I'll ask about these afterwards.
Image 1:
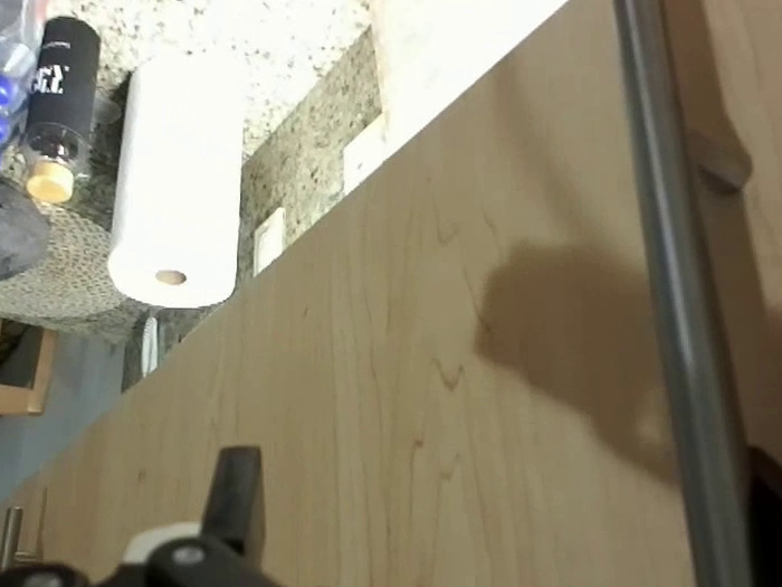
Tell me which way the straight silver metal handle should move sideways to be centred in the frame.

Left.

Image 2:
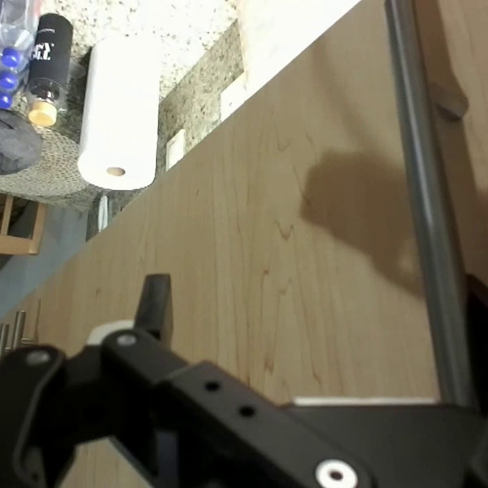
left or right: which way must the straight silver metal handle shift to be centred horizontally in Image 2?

Left.

